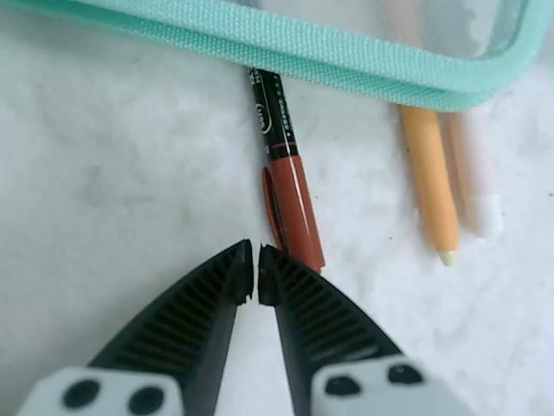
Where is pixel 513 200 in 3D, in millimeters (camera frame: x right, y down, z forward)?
(114, -4, 195)

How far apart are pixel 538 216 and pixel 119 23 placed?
8.12 inches

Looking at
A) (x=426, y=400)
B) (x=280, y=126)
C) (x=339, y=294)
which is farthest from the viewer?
(x=280, y=126)

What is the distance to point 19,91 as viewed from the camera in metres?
0.152

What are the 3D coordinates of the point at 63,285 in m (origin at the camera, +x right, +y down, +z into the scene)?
(-0.086, 0.030, 0.152)

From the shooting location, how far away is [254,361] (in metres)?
0.168

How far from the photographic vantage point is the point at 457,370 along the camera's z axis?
0.187m

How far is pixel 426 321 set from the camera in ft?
0.608

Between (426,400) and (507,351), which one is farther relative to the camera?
(507,351)

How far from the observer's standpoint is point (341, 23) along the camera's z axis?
0.177 metres

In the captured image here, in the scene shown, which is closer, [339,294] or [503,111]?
[339,294]

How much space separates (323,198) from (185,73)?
7.9 cm

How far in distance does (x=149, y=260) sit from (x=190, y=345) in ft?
0.242

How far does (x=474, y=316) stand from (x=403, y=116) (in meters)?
0.103

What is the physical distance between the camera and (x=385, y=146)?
0.183m

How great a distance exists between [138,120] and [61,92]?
3.0 cm

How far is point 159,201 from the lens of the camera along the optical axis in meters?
0.159

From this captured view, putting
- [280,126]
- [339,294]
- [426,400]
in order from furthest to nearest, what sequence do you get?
1. [280,126]
2. [339,294]
3. [426,400]

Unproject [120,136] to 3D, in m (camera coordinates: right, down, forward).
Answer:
(-0.066, -0.029, 0.158)

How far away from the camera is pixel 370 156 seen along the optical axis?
0.597 ft

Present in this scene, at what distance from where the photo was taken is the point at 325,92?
0.585ft

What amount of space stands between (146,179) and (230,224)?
0.038m
